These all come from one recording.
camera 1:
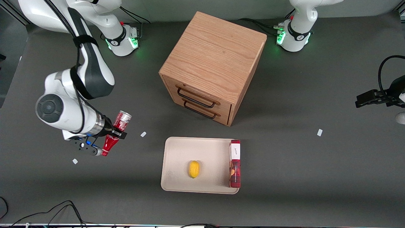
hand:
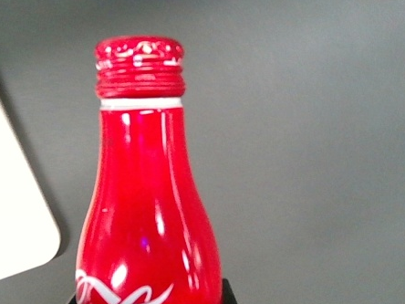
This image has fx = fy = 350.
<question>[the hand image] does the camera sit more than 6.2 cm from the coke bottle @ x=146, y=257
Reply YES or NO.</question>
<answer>YES</answer>
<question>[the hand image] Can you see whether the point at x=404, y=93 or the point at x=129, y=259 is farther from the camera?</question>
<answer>the point at x=404, y=93</answer>
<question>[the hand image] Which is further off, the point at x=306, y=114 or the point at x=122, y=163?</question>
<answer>the point at x=306, y=114</answer>
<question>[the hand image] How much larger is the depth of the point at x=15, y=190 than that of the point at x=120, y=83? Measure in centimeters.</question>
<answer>28.5 cm</answer>
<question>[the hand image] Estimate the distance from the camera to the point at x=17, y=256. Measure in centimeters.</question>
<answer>39.0 cm</answer>
